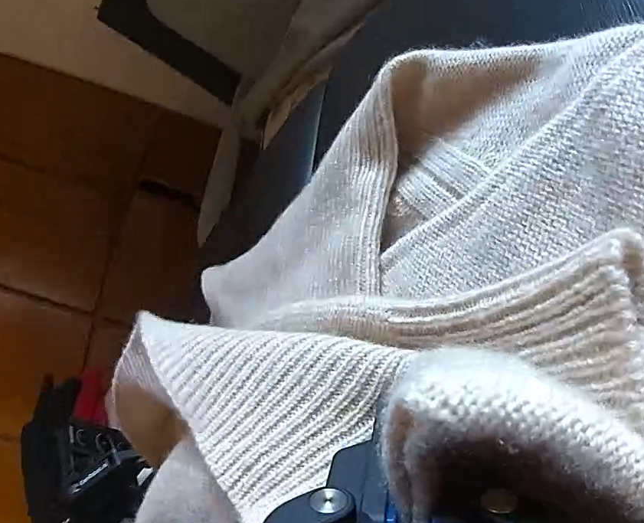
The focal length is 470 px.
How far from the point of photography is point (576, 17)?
14.6 cm

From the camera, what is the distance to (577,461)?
0.221ft

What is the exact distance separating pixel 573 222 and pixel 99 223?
1.423 m

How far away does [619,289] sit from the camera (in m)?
0.103

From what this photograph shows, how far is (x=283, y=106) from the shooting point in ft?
2.795

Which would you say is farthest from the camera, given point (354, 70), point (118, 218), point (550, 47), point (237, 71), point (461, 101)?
point (118, 218)

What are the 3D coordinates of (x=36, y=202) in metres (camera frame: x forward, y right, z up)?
(1.255, -0.890, 0.183)

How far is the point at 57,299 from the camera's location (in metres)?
1.198

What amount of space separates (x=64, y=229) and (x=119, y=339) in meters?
0.370

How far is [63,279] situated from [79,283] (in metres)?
0.050

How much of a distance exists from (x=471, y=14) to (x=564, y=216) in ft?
0.484

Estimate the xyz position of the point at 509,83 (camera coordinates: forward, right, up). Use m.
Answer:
(0.165, 0.071, 0.071)

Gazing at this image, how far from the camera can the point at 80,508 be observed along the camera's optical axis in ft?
1.125

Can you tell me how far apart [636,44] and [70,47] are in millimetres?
1655

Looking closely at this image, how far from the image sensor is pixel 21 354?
109.6cm

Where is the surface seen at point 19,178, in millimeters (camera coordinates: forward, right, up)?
(1249, -965, 260)

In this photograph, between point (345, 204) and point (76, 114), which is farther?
point (76, 114)

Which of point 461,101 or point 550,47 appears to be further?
point 461,101

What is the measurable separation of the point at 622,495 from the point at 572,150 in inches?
4.17

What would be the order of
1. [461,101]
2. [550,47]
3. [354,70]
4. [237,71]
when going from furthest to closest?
[237,71], [354,70], [461,101], [550,47]

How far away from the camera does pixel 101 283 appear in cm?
127.3

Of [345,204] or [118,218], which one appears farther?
[118,218]

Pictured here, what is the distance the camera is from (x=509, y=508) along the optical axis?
0.074 metres
